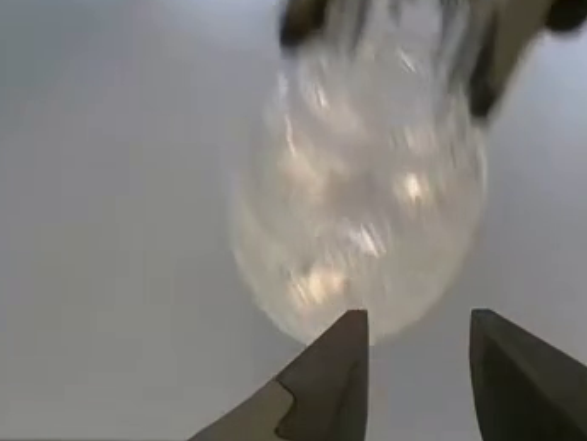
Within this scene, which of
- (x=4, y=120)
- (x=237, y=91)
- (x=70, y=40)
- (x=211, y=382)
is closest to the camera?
(x=211, y=382)

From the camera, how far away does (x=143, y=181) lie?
0.27m

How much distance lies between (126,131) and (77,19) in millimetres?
129

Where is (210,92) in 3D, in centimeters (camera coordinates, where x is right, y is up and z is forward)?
(-4.7, 7.4, 33.2)

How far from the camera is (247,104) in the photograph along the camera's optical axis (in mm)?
326

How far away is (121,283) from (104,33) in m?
0.21

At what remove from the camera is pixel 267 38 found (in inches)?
15.07

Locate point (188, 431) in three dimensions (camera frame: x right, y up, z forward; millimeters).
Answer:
(-34, -70, 187)

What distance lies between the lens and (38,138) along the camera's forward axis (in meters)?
0.29

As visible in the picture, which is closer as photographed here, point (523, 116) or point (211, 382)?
point (211, 382)

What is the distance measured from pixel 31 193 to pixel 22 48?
133mm

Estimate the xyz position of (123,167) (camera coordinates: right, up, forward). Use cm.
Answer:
(-8.1, 2.5, 28.0)

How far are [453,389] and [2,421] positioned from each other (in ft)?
0.50

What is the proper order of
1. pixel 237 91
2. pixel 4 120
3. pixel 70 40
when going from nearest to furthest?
pixel 4 120 < pixel 237 91 < pixel 70 40

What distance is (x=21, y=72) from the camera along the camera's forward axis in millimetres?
334

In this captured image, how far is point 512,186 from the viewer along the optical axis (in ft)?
0.94

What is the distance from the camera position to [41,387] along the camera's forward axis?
197 mm

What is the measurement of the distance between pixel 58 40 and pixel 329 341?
337mm

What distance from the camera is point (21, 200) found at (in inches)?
10.25

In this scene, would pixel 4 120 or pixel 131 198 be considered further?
pixel 4 120

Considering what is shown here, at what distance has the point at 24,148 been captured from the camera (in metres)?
0.28

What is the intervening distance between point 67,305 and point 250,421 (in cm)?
17.8
